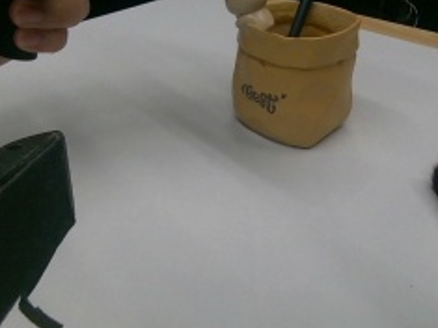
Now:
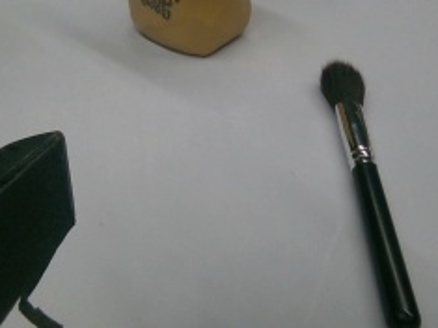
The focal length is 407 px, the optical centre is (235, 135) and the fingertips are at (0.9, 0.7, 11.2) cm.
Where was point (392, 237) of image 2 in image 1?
out of view
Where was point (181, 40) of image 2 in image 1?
[284, 132]
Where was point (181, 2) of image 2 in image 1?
[287, 99]
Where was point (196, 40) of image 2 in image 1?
[299, 132]
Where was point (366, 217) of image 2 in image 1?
out of view
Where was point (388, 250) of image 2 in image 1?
out of view
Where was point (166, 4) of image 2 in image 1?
[272, 100]
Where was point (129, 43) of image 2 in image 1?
[231, 132]
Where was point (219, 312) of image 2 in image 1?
out of view
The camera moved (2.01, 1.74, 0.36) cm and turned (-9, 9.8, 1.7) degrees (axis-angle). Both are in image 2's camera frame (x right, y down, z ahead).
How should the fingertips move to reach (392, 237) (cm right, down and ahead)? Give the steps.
In image 1: out of view, so can't triangulate
Depth ≈ 15.8 cm
Right of the camera = (x − centre x) × depth ÷ focal length = (392 − 235) × 15.8 ÷ 407 = 6.1 cm
Down from the camera = (y − centre y) × depth ÷ focal length = (237 − 135) × 15.8 ÷ 407 = 4.0 cm
From the fingertips = (right, down, depth) − fingertips = (6.1, 4.0, 15.8) − (0.9, 0.7, 11.2) = (5.2, 3.3, 4.6) cm
Between the fingers? no
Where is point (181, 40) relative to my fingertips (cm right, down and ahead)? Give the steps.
In image 1: (284, 132)
Lens distortion: small
Corrected for the turn = (284, 132) rotated by (9, -9.8, -1.7) degrees = (213, 67)
Shift in x = 213 − 181 = 32 px
Pixels from centre = 213 − 235 = -22 px
Depth = (focal length × move right − pixels from centre × move ahead) ÷ shift = (407 × 2.01 − (-22) × 0.36) ÷ 32 = (818.07 − (-7.92)) ÷ 32 = 825.99 ÷ 32 = 25.8 cm
Right of the camera = (x − centre x) × depth ÷ focal length = (181 − 235) × 25.8 ÷ 407 = -3.4 cm
Down from the camera = (y − centre y) × depth ÷ focal length = (40 − 135) × 25.8 ÷ 407 = -6.0 cm
From the fingertips = (right, down, depth) − fingertips = (-3.4, -6.0, 25.8) − (0.9, 0.7, 11.2) = (-4.3, -6.7, 14.6) cm
Between the fingers? no
